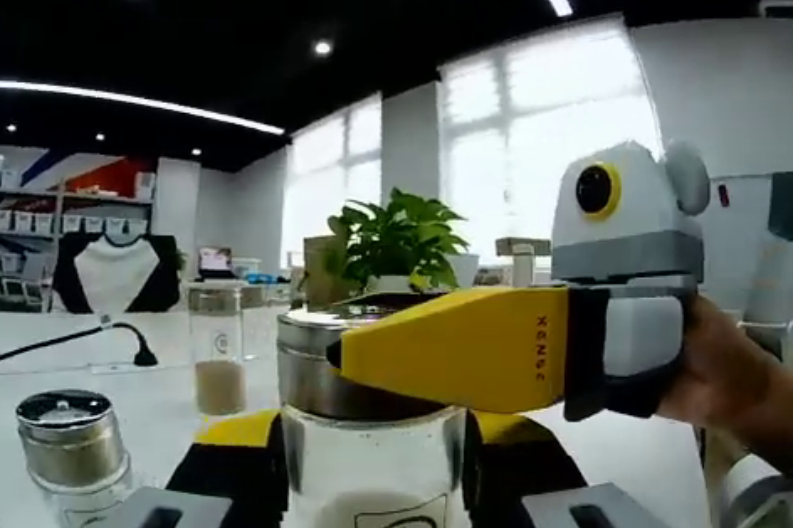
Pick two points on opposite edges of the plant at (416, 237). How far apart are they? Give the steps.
Physical size ≈ 36.0 cm
Edge pixels: (337, 239), (460, 237)
Size in pixels = √((460 - 337)² + (239 - 237)²) = 123 px
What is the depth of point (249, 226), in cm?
496.7
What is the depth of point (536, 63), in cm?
219.7
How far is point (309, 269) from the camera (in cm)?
115.1
